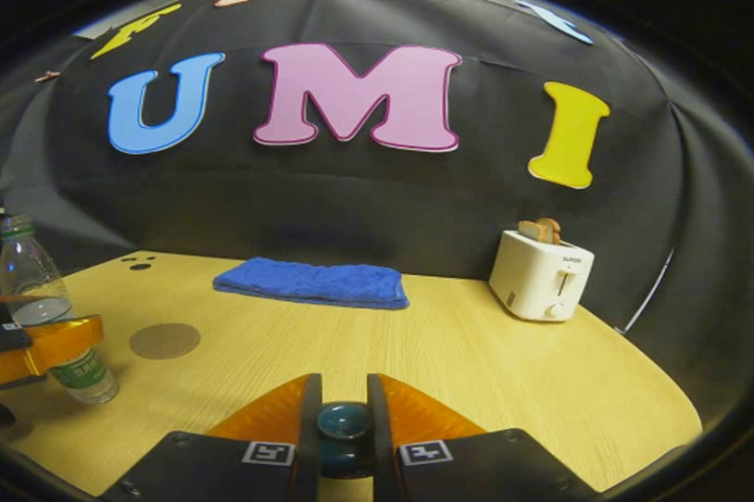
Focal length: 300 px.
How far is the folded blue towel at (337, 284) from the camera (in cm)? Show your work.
Real size: about 36.4 cm
Opposite edges: (219, 274), (404, 290)
Size in pixels = sqrt((404 - 219)^2 + (290 - 274)^2) = 186 px
Distance = focal length * real size / size in pixels = 300 * 36.4 / 186 = 58.7 cm
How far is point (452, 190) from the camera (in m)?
0.545
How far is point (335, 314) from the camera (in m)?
0.477
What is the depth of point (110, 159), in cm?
56.8
